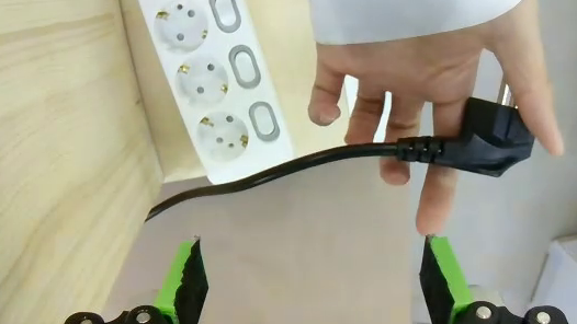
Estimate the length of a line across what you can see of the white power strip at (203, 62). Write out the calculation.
Actual size: about 7.0 cm
Opposite edges: (165, 75), (258, 44)
Apparent size = sqrt((258 - 165)^2 + (75 - 44)^2) = 98 px
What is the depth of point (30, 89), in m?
0.155
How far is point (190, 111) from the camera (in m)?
0.278
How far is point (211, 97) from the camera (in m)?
0.276
